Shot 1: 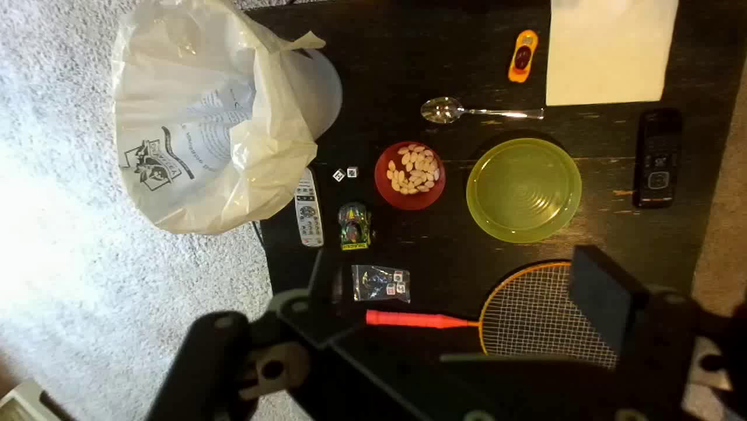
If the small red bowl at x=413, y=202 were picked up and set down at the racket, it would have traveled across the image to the right.
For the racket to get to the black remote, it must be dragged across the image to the right.
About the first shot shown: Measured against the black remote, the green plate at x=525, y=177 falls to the left in the image.
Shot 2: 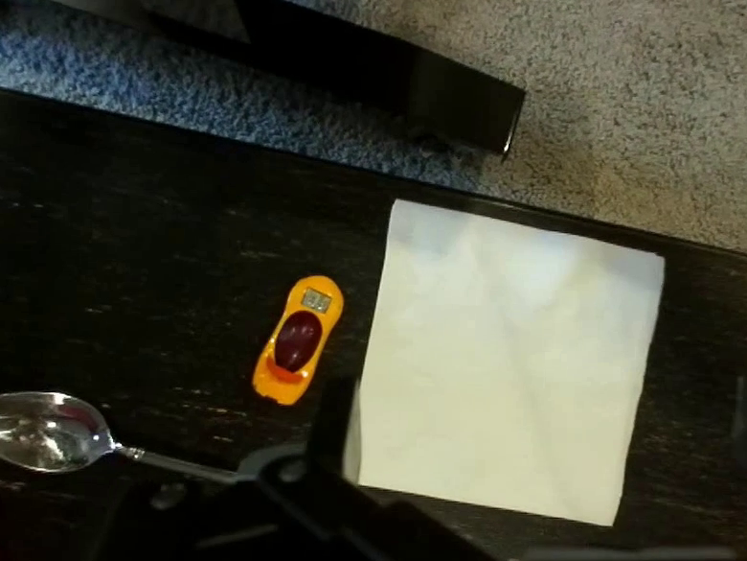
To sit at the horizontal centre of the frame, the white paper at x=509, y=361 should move left.
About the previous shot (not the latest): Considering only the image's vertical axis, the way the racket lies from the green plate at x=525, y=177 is down.
